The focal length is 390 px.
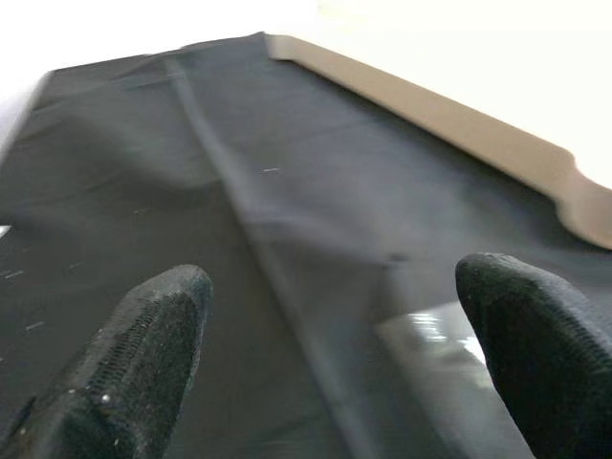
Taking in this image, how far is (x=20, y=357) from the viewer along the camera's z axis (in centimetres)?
18.6

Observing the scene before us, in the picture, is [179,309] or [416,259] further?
[416,259]

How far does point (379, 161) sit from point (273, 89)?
8.39 inches

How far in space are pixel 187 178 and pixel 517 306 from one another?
26.7 cm

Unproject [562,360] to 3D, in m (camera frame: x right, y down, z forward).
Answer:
(0.042, 0.022, 0.064)

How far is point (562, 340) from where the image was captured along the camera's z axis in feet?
0.210

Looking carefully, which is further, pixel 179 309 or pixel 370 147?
pixel 370 147

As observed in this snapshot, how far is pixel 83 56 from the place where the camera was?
60.2 centimetres

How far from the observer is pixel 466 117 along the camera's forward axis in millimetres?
278

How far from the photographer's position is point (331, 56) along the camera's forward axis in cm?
44.2

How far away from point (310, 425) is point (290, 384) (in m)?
0.018

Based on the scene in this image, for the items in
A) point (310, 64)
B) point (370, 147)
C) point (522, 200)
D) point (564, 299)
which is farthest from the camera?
point (310, 64)

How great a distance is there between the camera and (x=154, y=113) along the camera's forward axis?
0.416 metres

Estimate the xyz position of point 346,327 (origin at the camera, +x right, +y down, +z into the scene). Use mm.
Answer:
(17, 45, 177)

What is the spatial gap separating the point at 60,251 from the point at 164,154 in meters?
0.127

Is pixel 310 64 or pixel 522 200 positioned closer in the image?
pixel 522 200

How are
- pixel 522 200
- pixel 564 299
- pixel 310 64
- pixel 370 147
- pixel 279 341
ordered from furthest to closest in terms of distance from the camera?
pixel 310 64 → pixel 370 147 → pixel 522 200 → pixel 279 341 → pixel 564 299

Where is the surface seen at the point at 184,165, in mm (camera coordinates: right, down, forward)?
(-102, -51, 315)

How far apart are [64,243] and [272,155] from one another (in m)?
0.161

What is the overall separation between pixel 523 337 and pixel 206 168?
0.275m

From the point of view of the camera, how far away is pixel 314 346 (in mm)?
173

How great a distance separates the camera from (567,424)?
0.208 ft

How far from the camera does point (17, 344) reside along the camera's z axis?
191 millimetres
